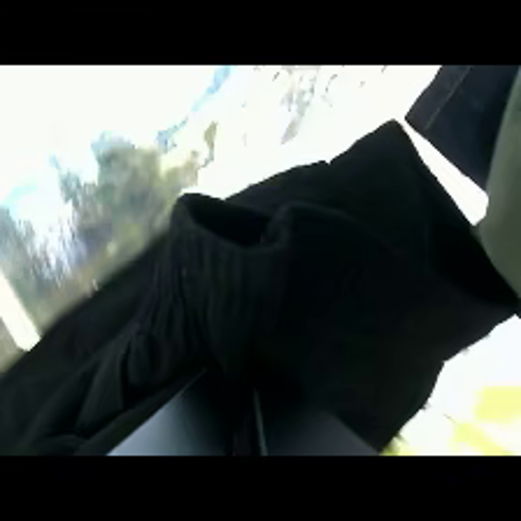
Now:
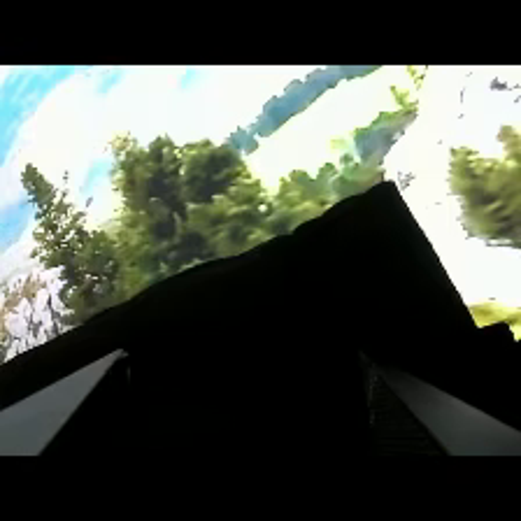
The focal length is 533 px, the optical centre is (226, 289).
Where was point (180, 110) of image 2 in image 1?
[162, 82]
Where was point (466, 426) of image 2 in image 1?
on the gripper
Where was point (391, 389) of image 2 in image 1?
on the gripper
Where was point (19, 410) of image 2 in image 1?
on the gripper
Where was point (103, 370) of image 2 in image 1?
on the gripper
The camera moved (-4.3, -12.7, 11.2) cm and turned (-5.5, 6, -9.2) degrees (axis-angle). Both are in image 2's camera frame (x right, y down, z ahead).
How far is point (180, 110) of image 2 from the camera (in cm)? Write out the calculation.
Match in image 1: (162, 82)
Lens distortion: small
Without the rotation = (162, 82) rotated by (5.5, -6, 9.2) degrees = (141, 4)
Disparity in y = 4 − 110 = -106 px
Pixels from centre = 4 − 289 = -285 px
Depth = (focal length × move down − pixels from centre × move ahead) ÷ disparity = (533 × (-12.7) − (-285) × 11.2) ÷ (-106) = (-6769.1 − (-3192)) ÷ (-106) = -3577.1 ÷ (-106) = 33.7 cm
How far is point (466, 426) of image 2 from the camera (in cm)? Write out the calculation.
Match in image 1: it moves with the camera, so can't triangulate
Estimated depth ≈ 11.4 cm
